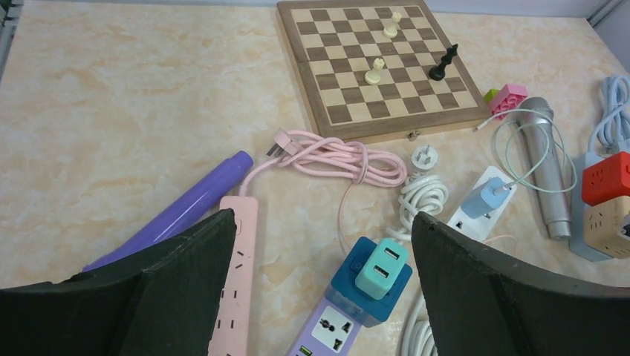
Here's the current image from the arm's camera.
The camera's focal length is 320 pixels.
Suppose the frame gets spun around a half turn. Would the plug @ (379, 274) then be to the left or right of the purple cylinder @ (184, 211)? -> Left.
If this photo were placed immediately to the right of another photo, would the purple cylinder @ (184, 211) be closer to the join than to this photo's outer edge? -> Yes.
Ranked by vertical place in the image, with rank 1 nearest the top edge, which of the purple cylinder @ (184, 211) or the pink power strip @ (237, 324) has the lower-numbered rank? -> The purple cylinder.
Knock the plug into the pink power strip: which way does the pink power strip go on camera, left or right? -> Left.
